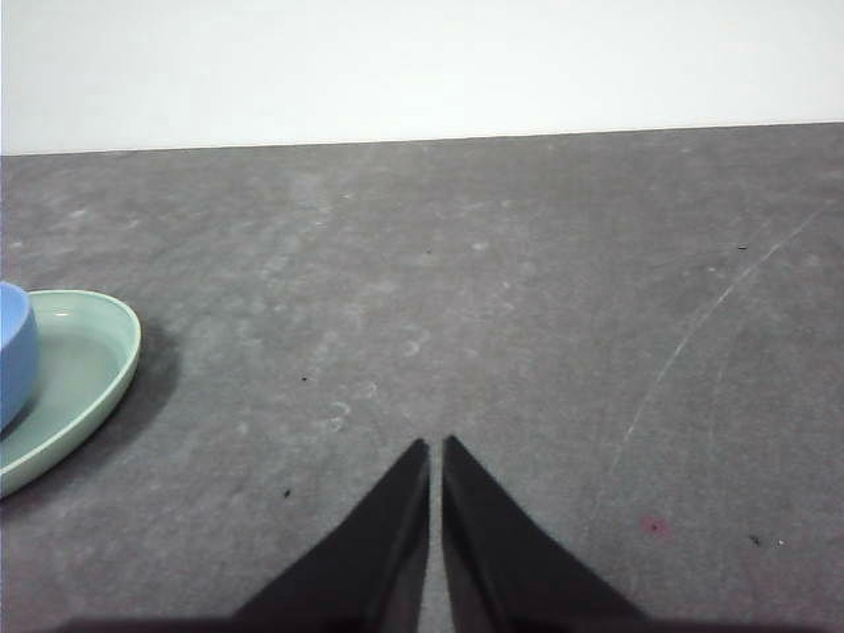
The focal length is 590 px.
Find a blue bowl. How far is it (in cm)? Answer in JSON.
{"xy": [19, 356], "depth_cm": 29.6}
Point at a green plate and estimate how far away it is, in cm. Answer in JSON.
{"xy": [89, 332], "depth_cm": 38.0}
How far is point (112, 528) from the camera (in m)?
0.263
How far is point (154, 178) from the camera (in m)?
0.671
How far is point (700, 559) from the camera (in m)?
0.229
